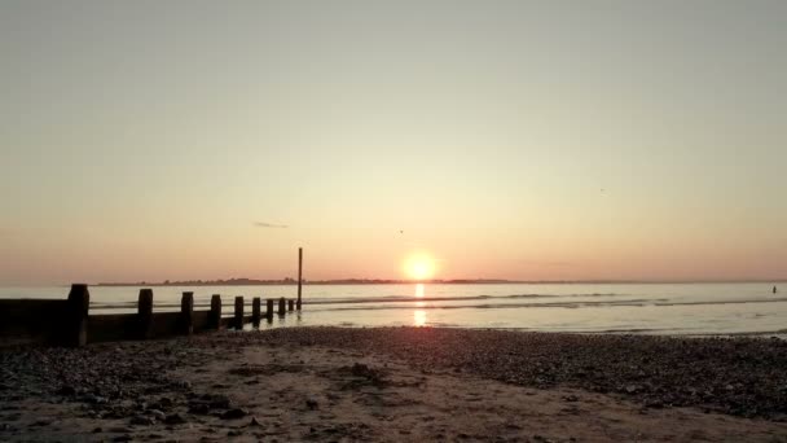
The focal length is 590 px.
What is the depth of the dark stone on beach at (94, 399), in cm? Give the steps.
Edges: (83, 396), (108, 401)
Actual size ≈ 33.5 cm
Size in the image = sqrt((108 - 83)^2 + (401 - 396)^2) = 25 px
Distance from the camera = focal length * actual size / size in the image = 590 * 33.5 / 25 = 790.6 cm
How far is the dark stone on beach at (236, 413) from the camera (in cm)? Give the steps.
Edges: (221, 415), (248, 413)
Actual size ≈ 34.4 cm
Size in the image = sqrt((248 - 221)^2 + (415 - 413)^2) = 27 px
Distance from the camera = focal length * actual size / size in the image = 590 * 34.4 / 27 = 751.7 cm
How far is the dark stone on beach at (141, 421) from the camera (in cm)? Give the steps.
Edges: (130, 419), (154, 421)
Actual size ≈ 28.6 cm
Size in the image = sqrt((154 - 130)^2 + (421 - 419)^2) = 24 px
Distance from the camera = focal length * actual size / size in the image = 590 * 28.6 / 24 = 703.1 cm
